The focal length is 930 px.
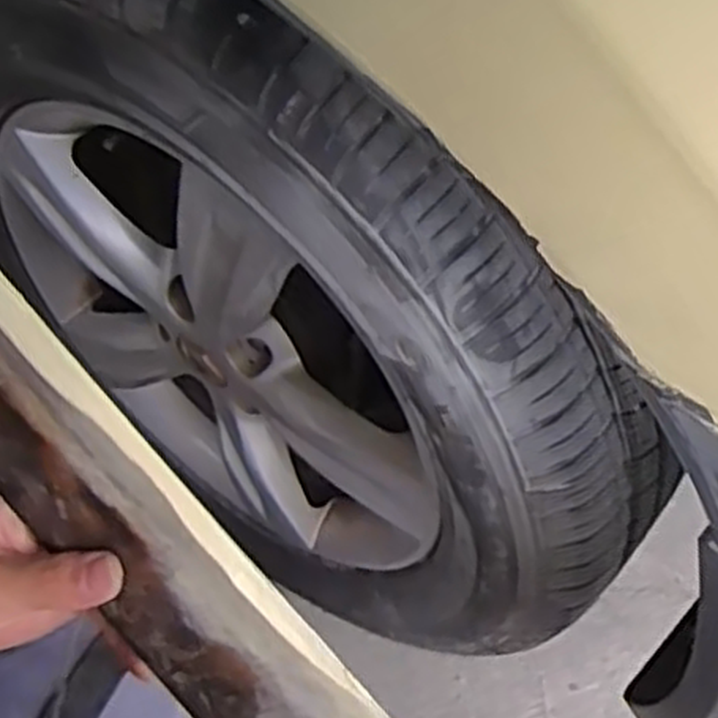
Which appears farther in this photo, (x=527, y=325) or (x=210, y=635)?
(x=527, y=325)

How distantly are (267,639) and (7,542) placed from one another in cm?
12.1

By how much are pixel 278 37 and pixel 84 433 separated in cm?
23.2

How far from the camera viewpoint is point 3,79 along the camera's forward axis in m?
0.594

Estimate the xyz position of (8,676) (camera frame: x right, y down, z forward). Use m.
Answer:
(-0.240, 0.218, 0.617)

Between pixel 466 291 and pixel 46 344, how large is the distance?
221mm

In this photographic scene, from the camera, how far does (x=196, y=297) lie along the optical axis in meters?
0.691

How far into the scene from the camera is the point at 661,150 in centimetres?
27.9

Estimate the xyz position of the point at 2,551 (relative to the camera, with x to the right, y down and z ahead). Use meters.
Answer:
(-0.145, 0.079, 0.368)

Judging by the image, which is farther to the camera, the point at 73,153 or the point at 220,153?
the point at 73,153

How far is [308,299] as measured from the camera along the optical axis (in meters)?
0.731

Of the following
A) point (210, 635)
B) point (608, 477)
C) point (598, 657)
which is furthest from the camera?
point (598, 657)

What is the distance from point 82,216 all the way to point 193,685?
17.15 inches

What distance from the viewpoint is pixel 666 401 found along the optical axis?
0.370 meters

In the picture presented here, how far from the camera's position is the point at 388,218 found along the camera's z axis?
0.465 metres

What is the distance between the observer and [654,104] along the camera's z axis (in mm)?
269

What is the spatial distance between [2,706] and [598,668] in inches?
24.42

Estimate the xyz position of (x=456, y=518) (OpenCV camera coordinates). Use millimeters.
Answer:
(64, 106, 621)

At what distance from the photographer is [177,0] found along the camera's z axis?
46.8 cm

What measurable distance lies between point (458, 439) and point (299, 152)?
0.184m

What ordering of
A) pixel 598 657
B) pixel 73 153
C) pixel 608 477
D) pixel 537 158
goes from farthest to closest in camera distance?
pixel 598 657 > pixel 73 153 > pixel 608 477 > pixel 537 158

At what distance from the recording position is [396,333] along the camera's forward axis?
49.9cm

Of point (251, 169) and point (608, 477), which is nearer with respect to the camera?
point (251, 169)
